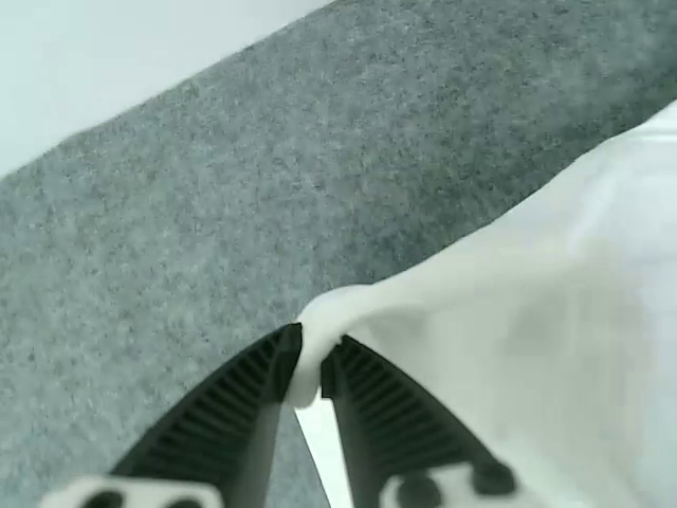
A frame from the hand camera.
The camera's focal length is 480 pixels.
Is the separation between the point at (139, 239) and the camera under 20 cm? No
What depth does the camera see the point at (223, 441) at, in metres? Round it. 0.09
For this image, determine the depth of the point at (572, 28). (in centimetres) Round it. 25
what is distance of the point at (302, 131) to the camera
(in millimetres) 273
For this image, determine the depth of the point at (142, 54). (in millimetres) 286
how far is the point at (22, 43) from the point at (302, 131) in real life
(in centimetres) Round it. 15
